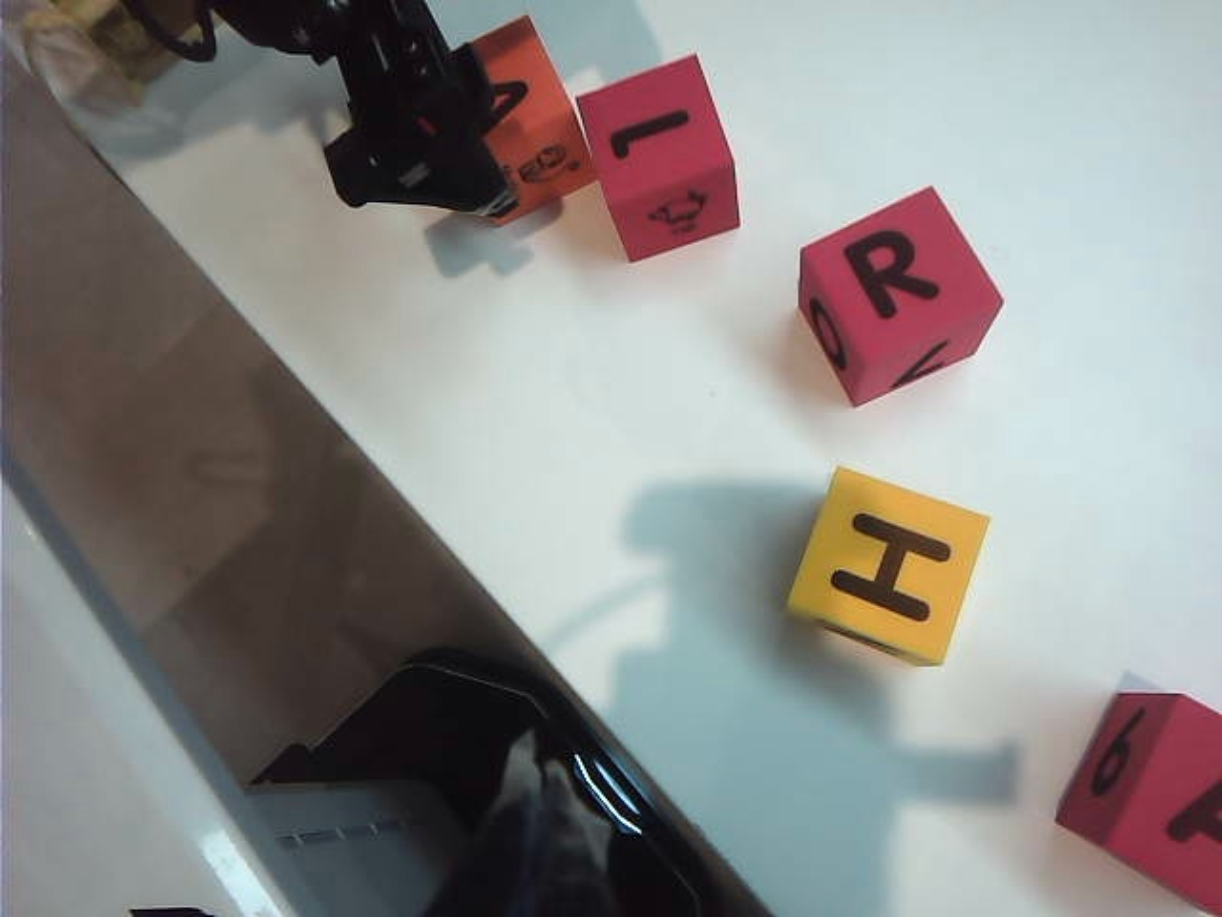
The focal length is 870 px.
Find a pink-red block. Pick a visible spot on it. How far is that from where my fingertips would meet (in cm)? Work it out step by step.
Where the fingertips would meet: pixel (540, 793), depth ≈ 9.6 cm
Pink-red block: pixel (655, 134), depth ≈ 33.0 cm
Ahead = object depth - fingertip depth = 33.0 - 9.6 = 23.4 cm
Right of the fingertips ≈ 2.2 cm
Down from the fingertips ≈ -15.9 cm
Distance = √(ahead² + right² + down²) = √(23.4² + 2.2² + (-15.9)²) = 28.4 cm
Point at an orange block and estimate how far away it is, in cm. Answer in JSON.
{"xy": [541, 151], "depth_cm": 35.3}
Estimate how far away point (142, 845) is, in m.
0.36
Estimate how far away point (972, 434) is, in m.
0.33
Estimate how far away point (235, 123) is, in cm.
43.1
